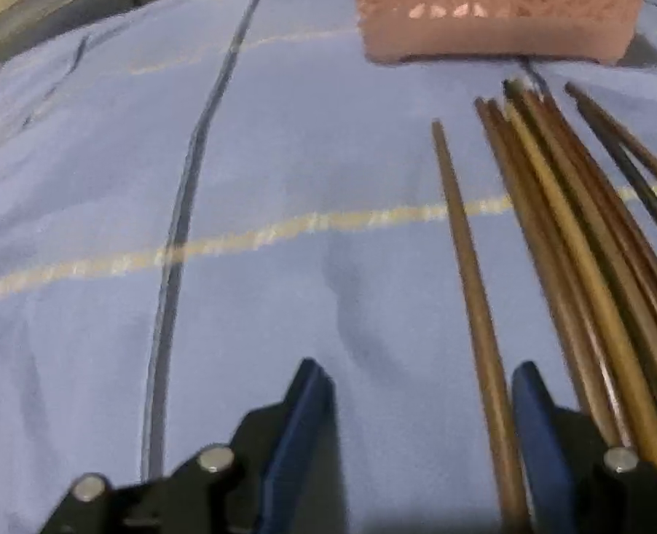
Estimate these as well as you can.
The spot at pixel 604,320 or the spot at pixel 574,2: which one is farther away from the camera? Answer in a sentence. The spot at pixel 574,2 sits farther back.
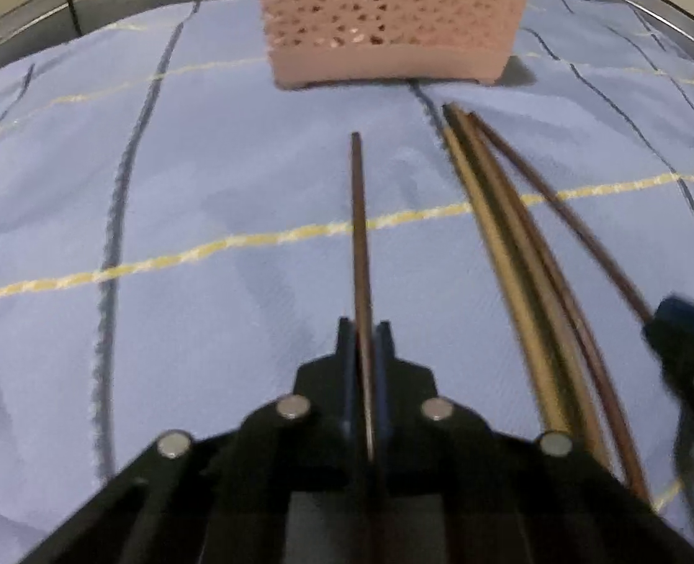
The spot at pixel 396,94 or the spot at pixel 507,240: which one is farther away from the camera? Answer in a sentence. The spot at pixel 396,94 sits farther back.
